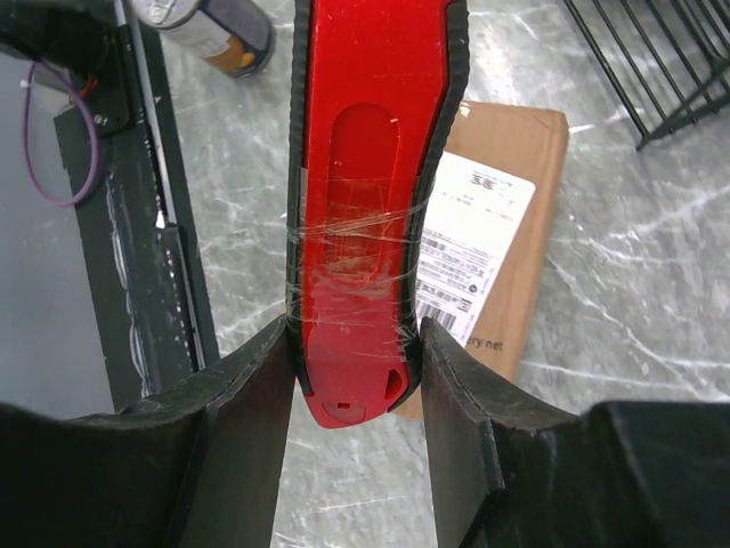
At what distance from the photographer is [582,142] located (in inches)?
14.28

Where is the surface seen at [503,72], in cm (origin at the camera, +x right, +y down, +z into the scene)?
(11.1, -17.0, 38.1)

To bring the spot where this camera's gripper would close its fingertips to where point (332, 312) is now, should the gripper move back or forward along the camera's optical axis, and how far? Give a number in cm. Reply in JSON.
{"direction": "back", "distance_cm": 3.2}

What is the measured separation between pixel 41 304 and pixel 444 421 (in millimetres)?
614

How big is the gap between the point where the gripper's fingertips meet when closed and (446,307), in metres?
0.156

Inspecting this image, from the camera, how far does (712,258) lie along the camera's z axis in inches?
13.24

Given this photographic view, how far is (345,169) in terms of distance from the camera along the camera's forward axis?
9.6 centimetres

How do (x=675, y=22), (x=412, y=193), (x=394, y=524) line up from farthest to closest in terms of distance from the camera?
(x=394, y=524) → (x=675, y=22) → (x=412, y=193)

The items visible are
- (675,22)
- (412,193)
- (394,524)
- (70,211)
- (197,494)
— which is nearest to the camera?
(197,494)

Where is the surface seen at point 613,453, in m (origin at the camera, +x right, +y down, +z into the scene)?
(0.019, 0.014, 0.035)

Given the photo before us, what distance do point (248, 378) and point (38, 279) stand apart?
59.4 centimetres

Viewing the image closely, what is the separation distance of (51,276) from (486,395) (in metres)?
0.612

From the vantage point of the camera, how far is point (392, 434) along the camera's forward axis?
0.413 metres

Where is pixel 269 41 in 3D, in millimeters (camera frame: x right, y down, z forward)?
(-102, -226, 439)

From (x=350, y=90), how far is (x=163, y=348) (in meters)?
0.476

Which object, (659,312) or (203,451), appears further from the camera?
(659,312)

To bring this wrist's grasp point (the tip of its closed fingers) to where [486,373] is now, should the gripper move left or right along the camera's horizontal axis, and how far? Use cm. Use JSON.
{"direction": "right", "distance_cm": 3.0}

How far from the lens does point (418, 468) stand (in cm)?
40.6

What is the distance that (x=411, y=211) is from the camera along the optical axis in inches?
4.00

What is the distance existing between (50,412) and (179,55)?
0.449 metres

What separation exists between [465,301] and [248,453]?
8.63 inches

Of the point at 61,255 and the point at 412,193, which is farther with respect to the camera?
the point at 61,255

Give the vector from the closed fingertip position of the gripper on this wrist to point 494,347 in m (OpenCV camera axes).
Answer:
(0.083, 0.030, 0.139)

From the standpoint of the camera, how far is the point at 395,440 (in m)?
0.412

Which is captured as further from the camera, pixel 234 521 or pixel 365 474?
pixel 365 474

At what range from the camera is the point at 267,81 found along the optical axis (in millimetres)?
450

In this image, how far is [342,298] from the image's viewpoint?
0.376 ft
